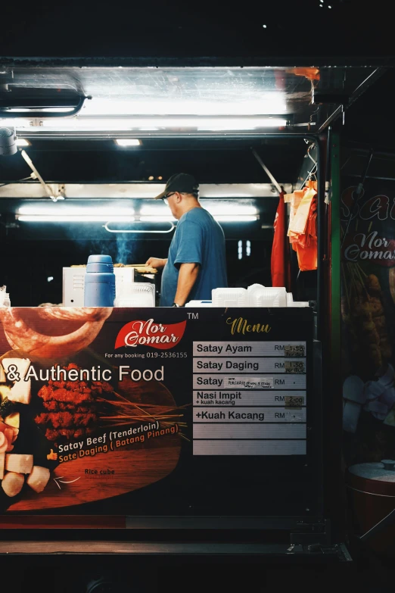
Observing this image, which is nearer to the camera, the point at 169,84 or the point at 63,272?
the point at 169,84

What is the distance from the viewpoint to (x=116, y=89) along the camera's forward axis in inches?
95.5

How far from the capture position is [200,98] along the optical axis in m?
2.54

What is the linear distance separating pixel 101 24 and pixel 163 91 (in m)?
0.43

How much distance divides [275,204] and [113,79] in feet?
11.8

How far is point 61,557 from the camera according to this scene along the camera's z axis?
7.48 feet

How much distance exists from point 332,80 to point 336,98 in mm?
135

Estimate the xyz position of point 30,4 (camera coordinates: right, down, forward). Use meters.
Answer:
(-0.77, -1.34, 2.17)

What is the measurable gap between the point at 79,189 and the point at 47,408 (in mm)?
3768

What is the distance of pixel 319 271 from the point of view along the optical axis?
2.81m

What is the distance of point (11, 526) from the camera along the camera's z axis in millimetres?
2354

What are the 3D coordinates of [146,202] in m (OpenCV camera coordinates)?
(-0.60, -1.10, 5.55)

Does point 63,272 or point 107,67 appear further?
point 63,272

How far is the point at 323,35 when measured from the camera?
7.05ft

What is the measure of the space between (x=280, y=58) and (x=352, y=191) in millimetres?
1529

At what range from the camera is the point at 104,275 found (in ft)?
8.09

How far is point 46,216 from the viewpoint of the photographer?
5.70m

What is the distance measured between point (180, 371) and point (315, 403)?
714mm

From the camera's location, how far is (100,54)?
84.1 inches

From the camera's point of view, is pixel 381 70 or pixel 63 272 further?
pixel 63 272

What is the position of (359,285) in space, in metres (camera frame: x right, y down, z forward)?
(1.20, -0.08, 3.52)
